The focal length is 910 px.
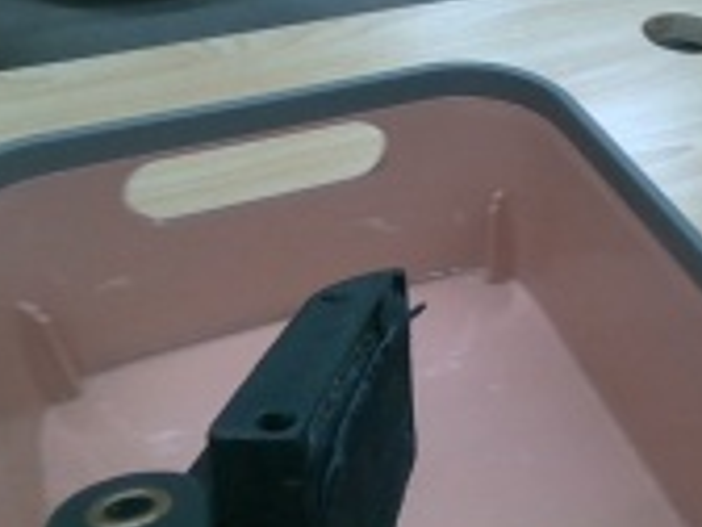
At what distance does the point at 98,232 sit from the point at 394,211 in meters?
0.10

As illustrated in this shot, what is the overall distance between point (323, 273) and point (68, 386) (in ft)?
0.30

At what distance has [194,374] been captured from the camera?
32.9 cm

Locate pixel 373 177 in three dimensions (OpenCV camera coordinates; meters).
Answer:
(0.009, -0.030, 0.323)

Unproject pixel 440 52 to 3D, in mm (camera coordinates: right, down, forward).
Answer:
(50, -115, 499)

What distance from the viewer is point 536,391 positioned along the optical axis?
306 millimetres

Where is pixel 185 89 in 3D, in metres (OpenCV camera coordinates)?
(-0.079, -0.086, 0.482)

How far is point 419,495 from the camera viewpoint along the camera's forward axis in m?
0.28

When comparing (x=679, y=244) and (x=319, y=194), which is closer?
(x=679, y=244)

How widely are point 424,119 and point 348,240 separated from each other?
52mm

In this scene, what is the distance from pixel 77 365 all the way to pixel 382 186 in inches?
4.62

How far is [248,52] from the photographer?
50.9 centimetres

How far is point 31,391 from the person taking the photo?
31.5 centimetres

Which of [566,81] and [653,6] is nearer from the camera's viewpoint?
[566,81]

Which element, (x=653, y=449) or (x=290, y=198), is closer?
(x=653, y=449)

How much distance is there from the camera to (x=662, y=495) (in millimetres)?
268

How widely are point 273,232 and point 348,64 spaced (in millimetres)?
195

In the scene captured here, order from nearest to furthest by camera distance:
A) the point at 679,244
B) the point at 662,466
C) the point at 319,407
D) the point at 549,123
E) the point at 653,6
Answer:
the point at 319,407 < the point at 679,244 < the point at 662,466 < the point at 549,123 < the point at 653,6

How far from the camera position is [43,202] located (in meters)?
0.30

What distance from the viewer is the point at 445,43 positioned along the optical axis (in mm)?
505

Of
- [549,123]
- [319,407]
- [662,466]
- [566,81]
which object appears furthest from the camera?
[566,81]

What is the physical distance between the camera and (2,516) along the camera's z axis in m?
0.25

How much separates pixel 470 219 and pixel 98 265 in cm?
12.7
